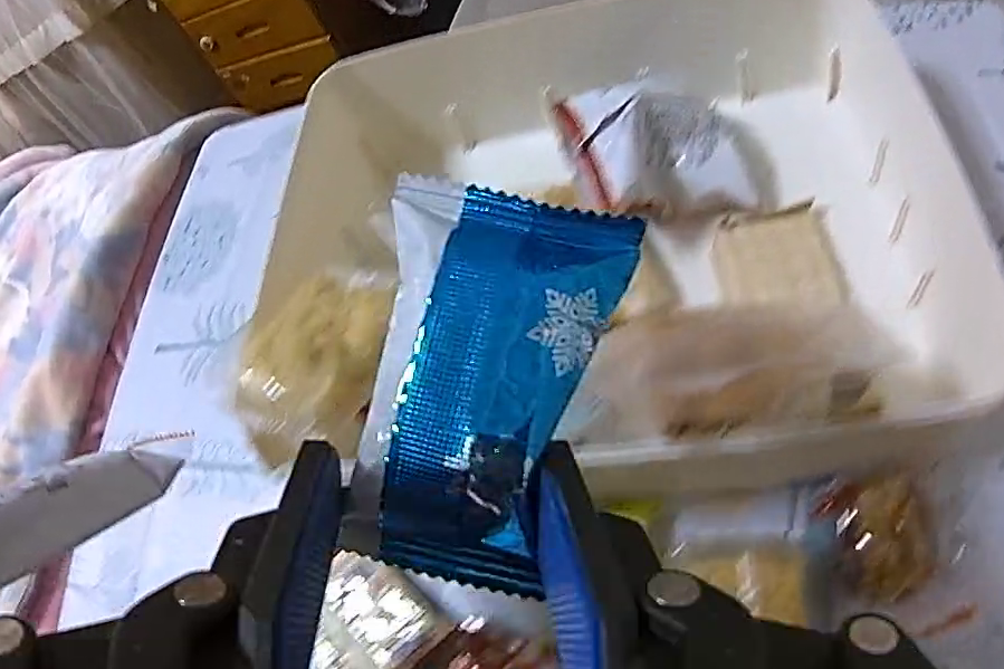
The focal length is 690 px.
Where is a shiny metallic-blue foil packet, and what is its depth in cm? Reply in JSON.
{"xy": [527, 290], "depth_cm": 11.8}
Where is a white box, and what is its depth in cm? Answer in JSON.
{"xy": [794, 54], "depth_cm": 33.7}
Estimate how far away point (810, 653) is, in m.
0.066
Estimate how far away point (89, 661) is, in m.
0.067
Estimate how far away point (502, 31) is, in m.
0.357
